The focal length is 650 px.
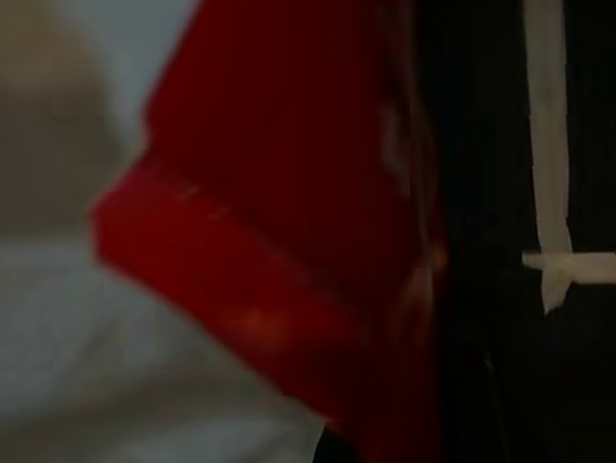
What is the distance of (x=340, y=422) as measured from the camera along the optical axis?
67 mm

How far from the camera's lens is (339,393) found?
6.7 centimetres

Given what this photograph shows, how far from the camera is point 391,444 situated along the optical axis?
68 mm

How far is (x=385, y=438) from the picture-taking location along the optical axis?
6.8cm
